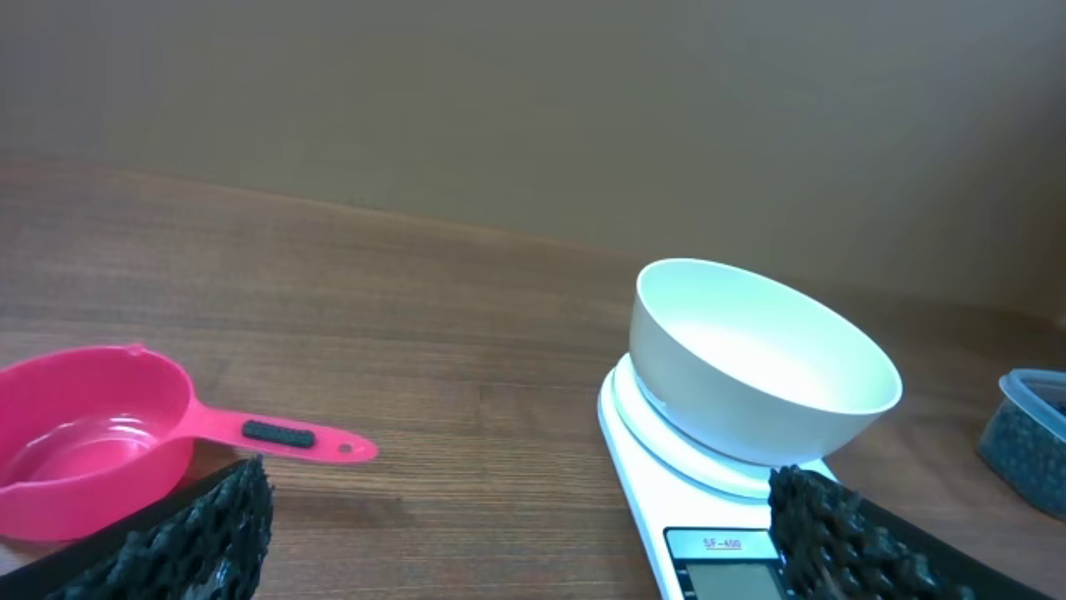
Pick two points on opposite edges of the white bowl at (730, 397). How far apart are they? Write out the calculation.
Real span ≈ 13.6 cm
Edges: (633, 314), (869, 421)
Span in the image = √((869 - 633)² + (421 - 314)²) = 259 px
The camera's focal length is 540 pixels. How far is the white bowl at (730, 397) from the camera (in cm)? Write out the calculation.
Depth = focal length · real span / span in the image = 540 · 13.6 / 259 = 28.4 cm
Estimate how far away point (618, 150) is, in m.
0.608
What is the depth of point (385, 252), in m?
0.518
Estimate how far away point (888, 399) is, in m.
0.303
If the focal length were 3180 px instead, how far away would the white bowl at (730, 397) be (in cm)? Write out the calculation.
Depth = focal length · real span / span in the image = 3180 · 13.6 / 259 = 167.0 cm
